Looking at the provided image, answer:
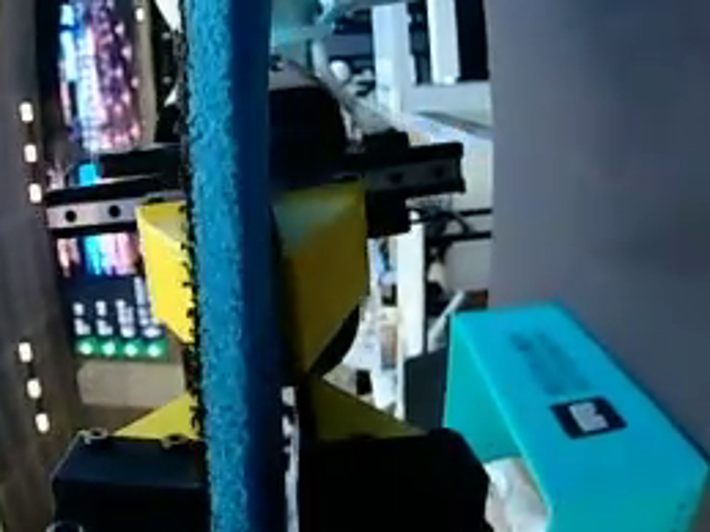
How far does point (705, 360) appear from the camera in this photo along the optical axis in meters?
0.392

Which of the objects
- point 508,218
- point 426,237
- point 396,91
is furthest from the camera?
point 396,91

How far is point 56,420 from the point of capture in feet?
21.025

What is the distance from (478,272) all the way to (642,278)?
81.56 inches

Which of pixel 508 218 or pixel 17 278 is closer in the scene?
pixel 508 218

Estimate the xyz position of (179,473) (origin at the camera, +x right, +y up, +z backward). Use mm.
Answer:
(-25, -32, -81)

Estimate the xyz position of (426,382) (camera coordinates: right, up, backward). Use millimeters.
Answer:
(260, -423, -2059)

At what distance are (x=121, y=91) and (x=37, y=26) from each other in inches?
52.97

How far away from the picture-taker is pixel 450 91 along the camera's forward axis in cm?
273.0

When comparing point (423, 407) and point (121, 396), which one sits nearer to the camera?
point (423, 407)

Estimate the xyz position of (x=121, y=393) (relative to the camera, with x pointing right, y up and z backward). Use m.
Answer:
(-2.871, -1.712, -6.853)

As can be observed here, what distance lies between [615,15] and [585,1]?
7.1 centimetres

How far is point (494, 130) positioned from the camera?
921 millimetres

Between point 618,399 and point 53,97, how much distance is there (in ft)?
22.329

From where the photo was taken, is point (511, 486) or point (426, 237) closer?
point (511, 486)

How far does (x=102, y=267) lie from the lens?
20.966ft

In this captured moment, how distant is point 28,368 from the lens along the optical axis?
235.35 inches

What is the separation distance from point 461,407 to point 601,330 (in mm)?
234

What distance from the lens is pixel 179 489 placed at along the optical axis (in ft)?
0.255

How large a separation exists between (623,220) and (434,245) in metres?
1.570

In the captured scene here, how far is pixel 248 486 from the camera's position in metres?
0.068

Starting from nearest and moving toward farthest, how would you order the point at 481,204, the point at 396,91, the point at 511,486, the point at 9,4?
the point at 511,486 → the point at 396,91 → the point at 481,204 → the point at 9,4

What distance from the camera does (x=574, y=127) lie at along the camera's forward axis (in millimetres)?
616
